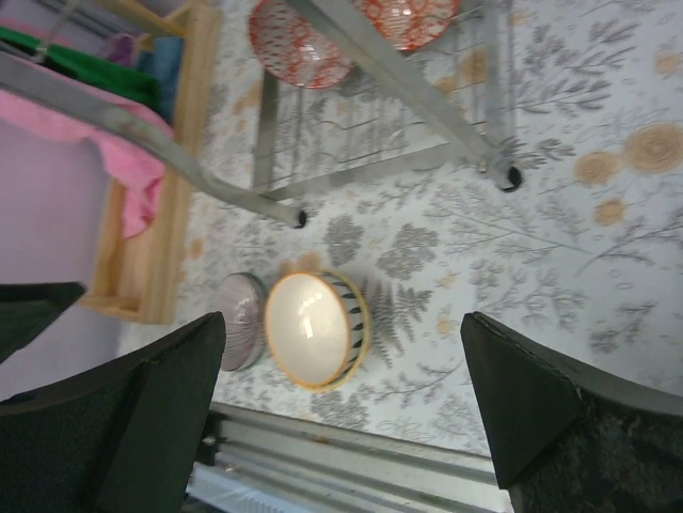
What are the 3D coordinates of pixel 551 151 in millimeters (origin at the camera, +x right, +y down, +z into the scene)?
(178, -95, 359)

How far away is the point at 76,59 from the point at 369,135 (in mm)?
433

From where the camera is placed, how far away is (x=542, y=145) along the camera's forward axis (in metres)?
0.364

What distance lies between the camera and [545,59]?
375mm

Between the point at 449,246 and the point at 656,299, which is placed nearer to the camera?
the point at 656,299

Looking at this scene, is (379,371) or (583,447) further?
(379,371)

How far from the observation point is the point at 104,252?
814 mm

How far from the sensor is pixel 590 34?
35.4 cm

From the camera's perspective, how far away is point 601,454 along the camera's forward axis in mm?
64

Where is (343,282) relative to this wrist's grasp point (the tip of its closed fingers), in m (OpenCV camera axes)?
(-0.001, 0.002, 0.257)

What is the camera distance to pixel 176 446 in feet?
0.327

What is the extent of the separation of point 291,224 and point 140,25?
1.813 feet

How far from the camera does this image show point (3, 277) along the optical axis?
720 mm

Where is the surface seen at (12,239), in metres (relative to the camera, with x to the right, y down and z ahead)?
(-0.591, -0.038, 0.733)

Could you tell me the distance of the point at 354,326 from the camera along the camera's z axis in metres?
0.378

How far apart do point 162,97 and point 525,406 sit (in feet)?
2.621

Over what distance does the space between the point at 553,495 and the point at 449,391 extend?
315mm

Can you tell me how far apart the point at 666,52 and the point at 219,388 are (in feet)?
1.999

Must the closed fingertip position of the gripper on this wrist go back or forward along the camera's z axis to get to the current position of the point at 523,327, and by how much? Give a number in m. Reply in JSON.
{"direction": "forward", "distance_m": 0.201}

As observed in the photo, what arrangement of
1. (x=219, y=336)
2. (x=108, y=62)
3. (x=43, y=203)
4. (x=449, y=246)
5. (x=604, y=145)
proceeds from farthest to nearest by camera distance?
1. (x=43, y=203)
2. (x=108, y=62)
3. (x=449, y=246)
4. (x=604, y=145)
5. (x=219, y=336)

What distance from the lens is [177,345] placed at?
0.344 ft

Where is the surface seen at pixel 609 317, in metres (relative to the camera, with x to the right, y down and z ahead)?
(0.200, 0.043, 0.313)

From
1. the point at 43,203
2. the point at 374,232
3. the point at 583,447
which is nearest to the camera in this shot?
the point at 583,447

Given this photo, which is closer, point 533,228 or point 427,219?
point 533,228

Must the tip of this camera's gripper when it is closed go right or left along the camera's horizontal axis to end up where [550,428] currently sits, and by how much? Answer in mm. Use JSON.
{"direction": "right", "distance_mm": 40}

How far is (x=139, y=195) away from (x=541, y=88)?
2.172 ft

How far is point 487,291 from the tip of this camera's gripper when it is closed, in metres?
0.260
